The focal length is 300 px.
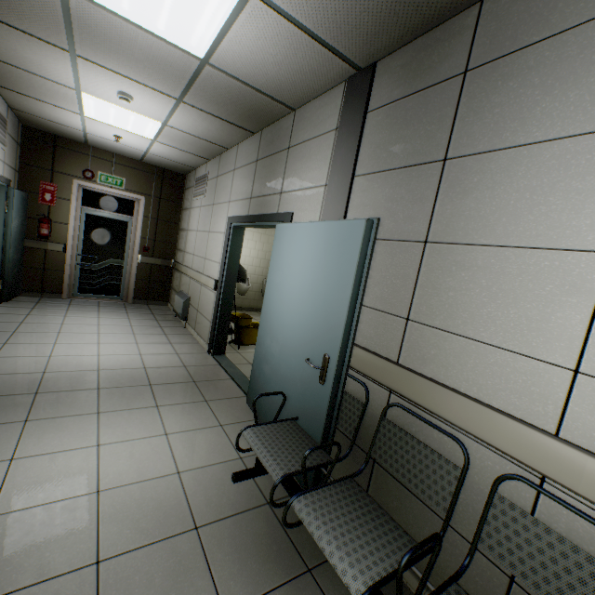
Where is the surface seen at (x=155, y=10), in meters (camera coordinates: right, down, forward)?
(-1.03, -2.08, 2.16)

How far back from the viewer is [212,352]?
15.4 ft

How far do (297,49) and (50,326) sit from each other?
5139 millimetres

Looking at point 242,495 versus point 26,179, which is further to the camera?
point 26,179

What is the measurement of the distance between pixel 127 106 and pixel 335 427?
15.1 feet

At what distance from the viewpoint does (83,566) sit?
1.50 meters

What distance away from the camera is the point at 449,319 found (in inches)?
65.2

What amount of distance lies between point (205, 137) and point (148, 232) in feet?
11.5

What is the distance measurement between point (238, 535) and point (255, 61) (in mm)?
3526

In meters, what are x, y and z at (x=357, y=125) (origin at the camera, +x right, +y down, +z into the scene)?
(0.48, -1.37, 2.36)

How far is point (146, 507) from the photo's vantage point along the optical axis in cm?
189

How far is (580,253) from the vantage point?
123 cm

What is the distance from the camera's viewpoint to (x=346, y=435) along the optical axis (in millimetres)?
2215

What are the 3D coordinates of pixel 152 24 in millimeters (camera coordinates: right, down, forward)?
(-1130, -2119, 2311)

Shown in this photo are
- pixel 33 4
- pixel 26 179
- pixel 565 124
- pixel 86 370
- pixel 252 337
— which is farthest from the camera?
pixel 26 179

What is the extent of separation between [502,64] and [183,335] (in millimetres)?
5415

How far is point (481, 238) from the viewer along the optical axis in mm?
1556

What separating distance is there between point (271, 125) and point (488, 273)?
323 centimetres

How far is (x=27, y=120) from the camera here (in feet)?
17.4

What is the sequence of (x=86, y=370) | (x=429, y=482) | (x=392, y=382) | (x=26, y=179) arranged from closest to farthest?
(x=429, y=482) → (x=392, y=382) → (x=86, y=370) → (x=26, y=179)

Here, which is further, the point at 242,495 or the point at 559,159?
the point at 242,495

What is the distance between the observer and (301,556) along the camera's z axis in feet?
5.77
